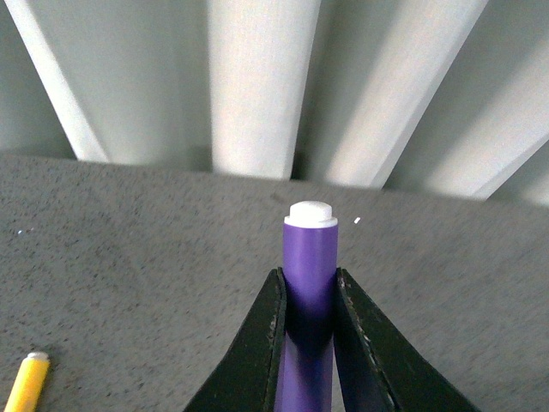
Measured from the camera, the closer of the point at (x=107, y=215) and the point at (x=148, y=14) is the point at (x=148, y=14).
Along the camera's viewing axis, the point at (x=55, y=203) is 0.315 meters out.
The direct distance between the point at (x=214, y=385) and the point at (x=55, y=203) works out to 0.322 meters.
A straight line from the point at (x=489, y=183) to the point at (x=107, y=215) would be 0.388 meters long.
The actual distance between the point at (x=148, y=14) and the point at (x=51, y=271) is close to 0.216 meters.
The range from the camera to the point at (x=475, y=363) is 0.276 meters.
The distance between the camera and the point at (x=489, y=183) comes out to 0.363 meters.
